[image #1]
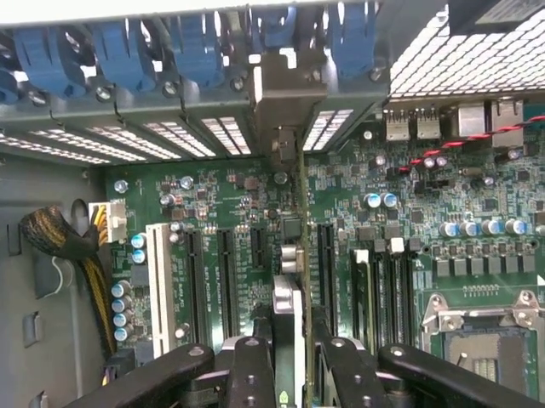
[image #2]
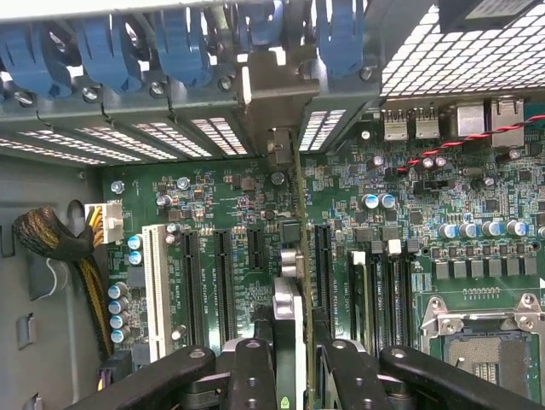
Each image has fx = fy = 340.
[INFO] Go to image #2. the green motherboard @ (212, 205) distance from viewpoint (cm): 21
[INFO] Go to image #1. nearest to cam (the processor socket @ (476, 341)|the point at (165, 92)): point at (165, 92)
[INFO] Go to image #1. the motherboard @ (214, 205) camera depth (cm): 21
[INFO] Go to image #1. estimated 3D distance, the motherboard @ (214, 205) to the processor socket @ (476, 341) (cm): 18
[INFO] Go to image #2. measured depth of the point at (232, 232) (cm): 21
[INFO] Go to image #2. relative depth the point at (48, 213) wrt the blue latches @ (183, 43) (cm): 6
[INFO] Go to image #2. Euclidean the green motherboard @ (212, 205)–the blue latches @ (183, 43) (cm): 13
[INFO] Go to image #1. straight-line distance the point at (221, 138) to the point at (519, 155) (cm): 19
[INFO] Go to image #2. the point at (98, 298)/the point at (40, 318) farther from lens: point at (98, 298)
